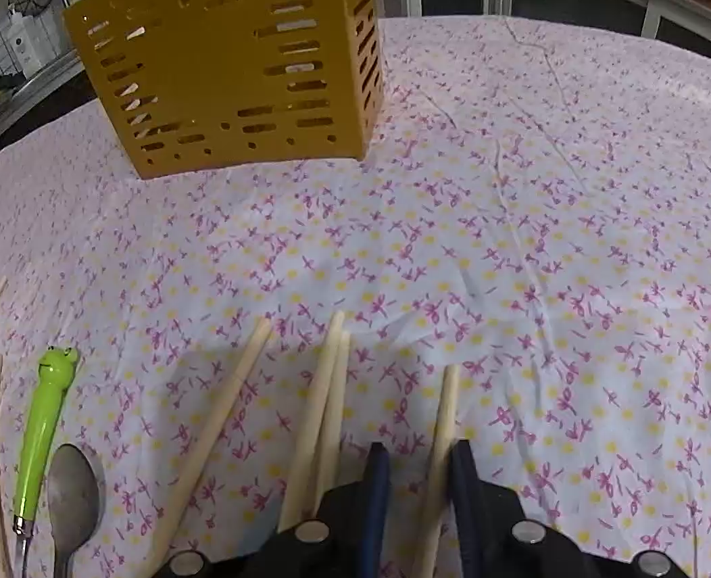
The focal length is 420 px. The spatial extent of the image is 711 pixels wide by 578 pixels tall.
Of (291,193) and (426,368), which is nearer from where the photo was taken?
(426,368)

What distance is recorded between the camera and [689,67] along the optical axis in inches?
10.46

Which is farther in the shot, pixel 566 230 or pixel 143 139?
pixel 143 139

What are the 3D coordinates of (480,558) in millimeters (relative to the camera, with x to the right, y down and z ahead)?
(22, 49, 62)

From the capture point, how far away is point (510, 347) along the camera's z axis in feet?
0.44

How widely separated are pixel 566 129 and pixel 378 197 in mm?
120

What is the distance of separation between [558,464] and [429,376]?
5.1 centimetres

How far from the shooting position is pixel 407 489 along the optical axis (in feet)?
0.37

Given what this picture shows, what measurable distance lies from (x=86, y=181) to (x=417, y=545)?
0.31m

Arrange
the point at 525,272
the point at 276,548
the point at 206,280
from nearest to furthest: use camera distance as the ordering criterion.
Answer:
the point at 276,548, the point at 525,272, the point at 206,280

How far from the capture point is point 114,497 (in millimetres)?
123

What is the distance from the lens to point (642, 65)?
260 mm

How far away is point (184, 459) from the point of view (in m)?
0.13

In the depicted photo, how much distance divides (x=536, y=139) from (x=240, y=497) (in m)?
0.21

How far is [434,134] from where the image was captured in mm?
212

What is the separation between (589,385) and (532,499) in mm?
44

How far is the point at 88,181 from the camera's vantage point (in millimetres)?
257

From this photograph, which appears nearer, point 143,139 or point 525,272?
point 525,272

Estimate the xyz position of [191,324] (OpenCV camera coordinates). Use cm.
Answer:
(-6.8, 1.3, 16.2)

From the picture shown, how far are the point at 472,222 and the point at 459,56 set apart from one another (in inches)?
7.11

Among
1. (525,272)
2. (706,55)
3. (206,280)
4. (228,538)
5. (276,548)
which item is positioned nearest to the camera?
(276,548)

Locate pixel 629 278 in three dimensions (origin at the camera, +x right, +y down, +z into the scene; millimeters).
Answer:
(108, -8, 141)

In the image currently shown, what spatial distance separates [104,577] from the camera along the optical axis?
0.343ft
